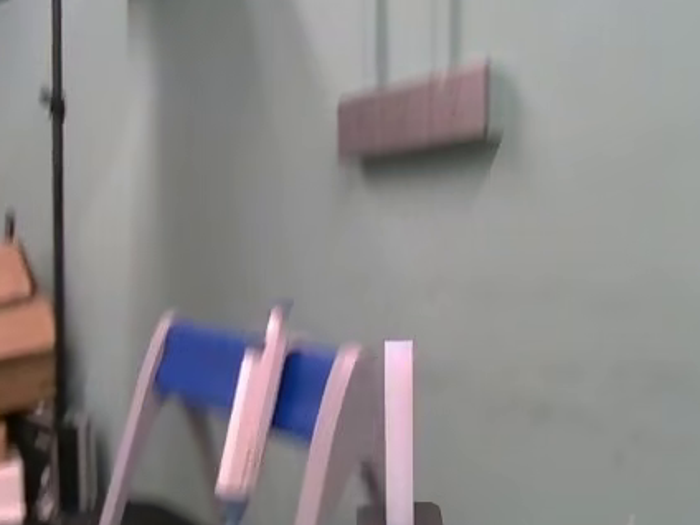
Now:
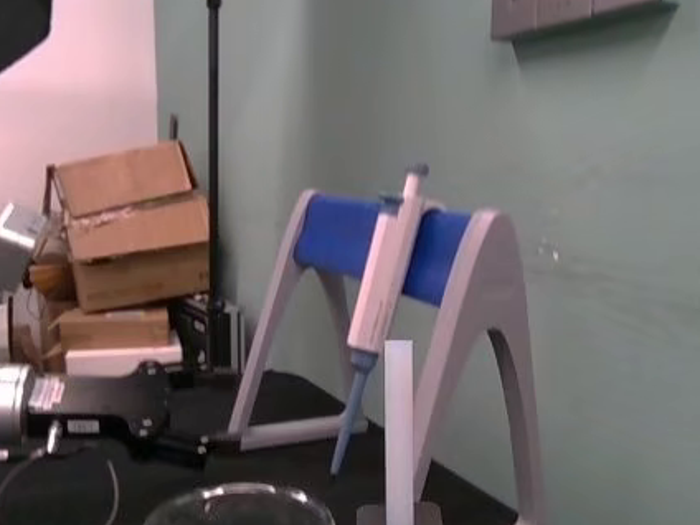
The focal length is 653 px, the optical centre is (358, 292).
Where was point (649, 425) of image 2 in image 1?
[509, 521]
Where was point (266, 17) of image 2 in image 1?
[113, 122]
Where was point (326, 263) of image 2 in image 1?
[189, 390]
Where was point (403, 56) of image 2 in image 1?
[255, 169]
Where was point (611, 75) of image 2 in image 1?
[449, 197]
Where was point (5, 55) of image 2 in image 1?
out of view
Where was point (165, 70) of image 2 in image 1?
[1, 166]
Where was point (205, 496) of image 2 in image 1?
out of view
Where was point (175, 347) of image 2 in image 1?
[14, 467]
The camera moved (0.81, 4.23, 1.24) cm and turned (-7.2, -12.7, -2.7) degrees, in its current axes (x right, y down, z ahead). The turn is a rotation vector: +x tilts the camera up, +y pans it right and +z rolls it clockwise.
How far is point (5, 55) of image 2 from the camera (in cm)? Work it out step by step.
Same point in image 1: out of view, so can't triangulate
Estimated depth ≈ 116.7 cm
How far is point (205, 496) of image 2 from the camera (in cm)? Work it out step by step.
Same point in image 1: out of view, so can't triangulate
Estimated depth ≈ 35.9 cm
